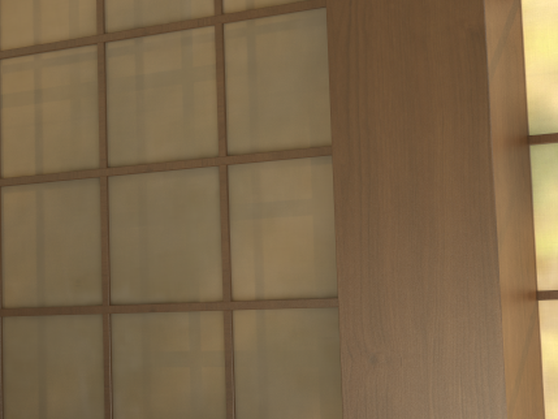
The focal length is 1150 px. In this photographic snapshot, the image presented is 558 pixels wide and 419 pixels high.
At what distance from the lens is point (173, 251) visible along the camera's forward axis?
6.72 ft

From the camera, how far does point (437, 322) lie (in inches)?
67.3

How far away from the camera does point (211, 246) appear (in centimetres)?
201

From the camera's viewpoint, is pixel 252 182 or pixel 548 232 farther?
pixel 252 182

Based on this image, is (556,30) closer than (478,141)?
No

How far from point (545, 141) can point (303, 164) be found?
40 cm

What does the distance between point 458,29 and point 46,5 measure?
2.88 ft

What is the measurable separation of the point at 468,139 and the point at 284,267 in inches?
16.3

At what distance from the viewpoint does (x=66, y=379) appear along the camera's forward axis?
2143 mm

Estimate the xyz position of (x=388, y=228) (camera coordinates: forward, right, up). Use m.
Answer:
(1.75, 0.17, -0.03)

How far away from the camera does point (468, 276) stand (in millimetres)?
1690

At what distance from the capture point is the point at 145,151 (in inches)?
82.1

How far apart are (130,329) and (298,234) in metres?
0.38

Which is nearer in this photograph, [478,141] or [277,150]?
[478,141]

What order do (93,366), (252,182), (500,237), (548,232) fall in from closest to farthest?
(500,237) → (548,232) → (252,182) → (93,366)

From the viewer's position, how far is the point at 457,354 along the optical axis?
5.56 ft

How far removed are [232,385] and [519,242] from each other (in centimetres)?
55

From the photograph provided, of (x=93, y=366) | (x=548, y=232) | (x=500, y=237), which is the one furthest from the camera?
(x=93, y=366)

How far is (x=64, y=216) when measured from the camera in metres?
2.16

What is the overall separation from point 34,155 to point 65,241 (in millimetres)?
182

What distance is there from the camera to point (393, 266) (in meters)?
1.75

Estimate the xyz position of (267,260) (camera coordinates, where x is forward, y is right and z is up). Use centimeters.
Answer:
(196, -2, -9)

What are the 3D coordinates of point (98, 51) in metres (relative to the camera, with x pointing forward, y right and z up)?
(2.14, -0.34, 0.29)
